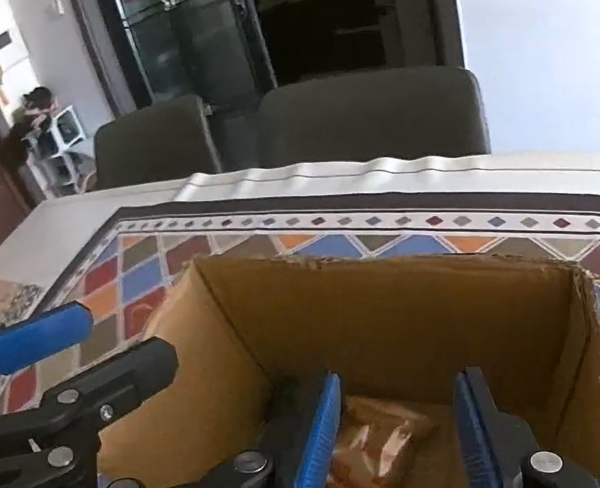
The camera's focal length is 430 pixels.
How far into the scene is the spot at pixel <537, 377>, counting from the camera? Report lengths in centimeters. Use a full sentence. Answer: Measured from the camera, the spot at pixel <537, 377> is 23.1 centimeters away.
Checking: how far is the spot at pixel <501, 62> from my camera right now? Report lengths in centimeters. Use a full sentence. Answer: The z-distance from the camera to the spot at pixel <501, 62> is 109.1 centimeters.
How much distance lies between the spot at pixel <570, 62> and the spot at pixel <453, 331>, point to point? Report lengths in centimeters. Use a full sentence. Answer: The spot at pixel <453, 331> lies at a distance from the spot at pixel <570, 62> of about 116.9 centimeters.
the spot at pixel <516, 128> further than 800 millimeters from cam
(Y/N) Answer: Y
